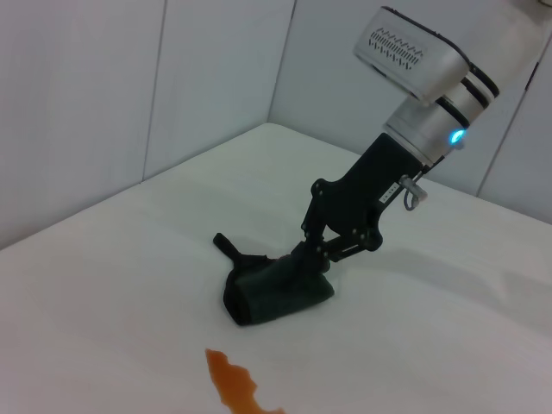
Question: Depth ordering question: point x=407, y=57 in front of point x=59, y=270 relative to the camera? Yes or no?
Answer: Yes.

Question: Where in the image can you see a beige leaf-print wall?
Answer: I'd need a view that shows the beige leaf-print wall, and this one doesn't.

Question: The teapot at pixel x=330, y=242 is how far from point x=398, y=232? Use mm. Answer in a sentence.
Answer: There isn't a teapot in this view.

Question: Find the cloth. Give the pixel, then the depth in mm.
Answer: x=280, y=294, 495 mm

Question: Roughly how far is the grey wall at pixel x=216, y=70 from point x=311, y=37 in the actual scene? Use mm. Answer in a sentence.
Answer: I get 245 mm.

